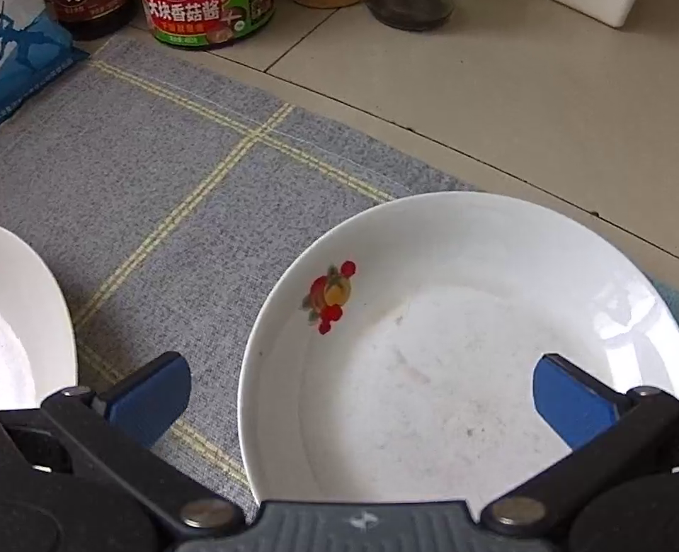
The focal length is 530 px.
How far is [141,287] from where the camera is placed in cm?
23.2

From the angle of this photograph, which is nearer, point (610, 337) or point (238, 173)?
point (610, 337)

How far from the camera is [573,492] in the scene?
6.4cm

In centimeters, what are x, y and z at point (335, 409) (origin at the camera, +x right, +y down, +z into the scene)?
(-0.2, 5.0, 19.8)

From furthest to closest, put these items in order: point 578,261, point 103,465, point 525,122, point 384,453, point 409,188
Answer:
point 525,122 → point 409,188 → point 578,261 → point 384,453 → point 103,465

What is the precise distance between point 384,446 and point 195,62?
0.855 ft

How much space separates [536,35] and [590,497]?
0.36 metres

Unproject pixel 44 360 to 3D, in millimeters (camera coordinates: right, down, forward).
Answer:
(-121, 37, 195)

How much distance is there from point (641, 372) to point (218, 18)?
30.6cm

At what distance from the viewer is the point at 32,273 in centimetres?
20.2

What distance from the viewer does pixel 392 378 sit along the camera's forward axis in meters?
0.21

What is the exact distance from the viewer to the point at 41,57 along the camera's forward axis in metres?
0.28

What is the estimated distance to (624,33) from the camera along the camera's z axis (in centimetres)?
35.7

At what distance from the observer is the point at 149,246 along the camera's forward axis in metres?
0.24

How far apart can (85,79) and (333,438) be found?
0.27 meters

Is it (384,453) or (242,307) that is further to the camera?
(242,307)

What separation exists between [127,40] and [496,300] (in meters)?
0.29

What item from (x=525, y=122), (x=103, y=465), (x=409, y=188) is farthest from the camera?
(x=525, y=122)

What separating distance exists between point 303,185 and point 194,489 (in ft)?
0.68

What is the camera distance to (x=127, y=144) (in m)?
0.28

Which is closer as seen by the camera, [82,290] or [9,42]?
[82,290]

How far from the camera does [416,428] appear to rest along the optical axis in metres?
0.20

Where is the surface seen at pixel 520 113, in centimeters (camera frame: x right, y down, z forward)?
(10.9, -9.7, 29.8)
